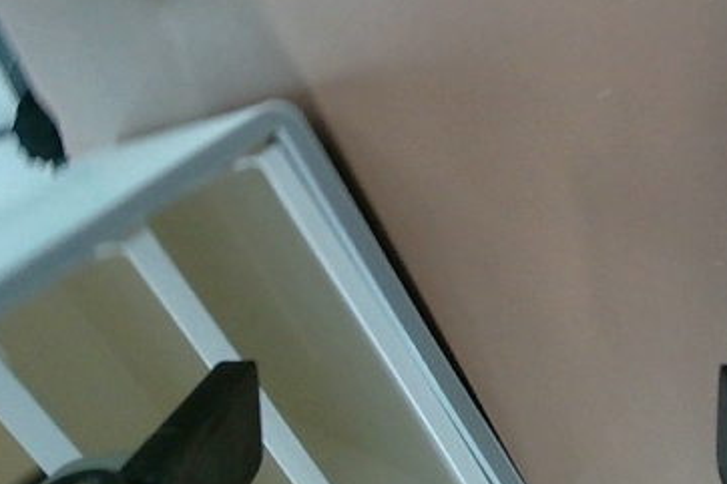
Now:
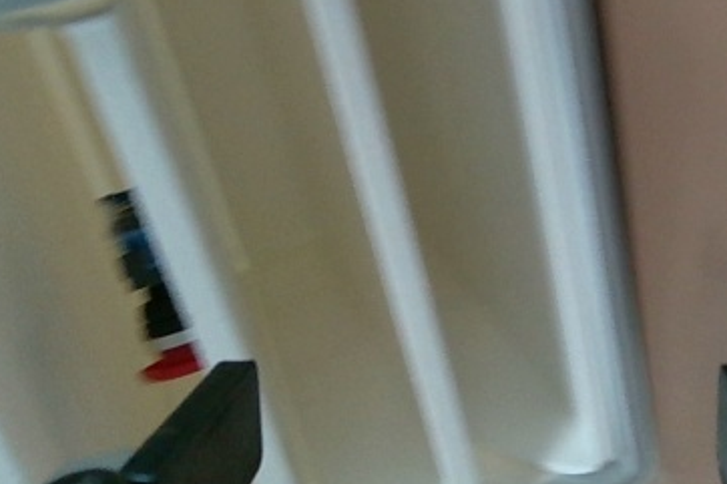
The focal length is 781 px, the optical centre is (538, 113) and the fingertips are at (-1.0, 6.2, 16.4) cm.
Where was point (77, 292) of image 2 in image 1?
out of view
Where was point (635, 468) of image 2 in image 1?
out of view
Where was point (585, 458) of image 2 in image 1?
out of view
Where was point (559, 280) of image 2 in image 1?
[408, 401]
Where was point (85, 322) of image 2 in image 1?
out of view
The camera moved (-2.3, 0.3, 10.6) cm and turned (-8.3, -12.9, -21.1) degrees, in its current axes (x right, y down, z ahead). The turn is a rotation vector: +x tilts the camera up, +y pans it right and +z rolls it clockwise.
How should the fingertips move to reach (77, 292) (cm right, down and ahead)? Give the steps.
In image 1: out of view, so can't triangulate
Depth by eye ~ 33.8 cm
Right of the camera ~ -20.2 cm
Down from the camera ~ 7.8 cm
Offset = (right, down, depth) - fingertips = (-20.2, 7.8, 33.8) - (-1.0, 6.2, 16.4) = (-19.2, 1.6, 17.4) cm
Is that point where the fingertips would close? no
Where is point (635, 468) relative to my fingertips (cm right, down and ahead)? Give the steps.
In image 1: out of view, so can't triangulate
Depth by eye ~ 35.4 cm
Right of the camera ~ 4.4 cm
Down from the camera ~ 16.3 cm
Offset = (right, down, depth) - fingertips = (4.4, 16.3, 35.4) - (-1.0, 6.2, 16.4) = (5.4, 10.1, 19.0) cm
Is that point where the fingertips would close? no
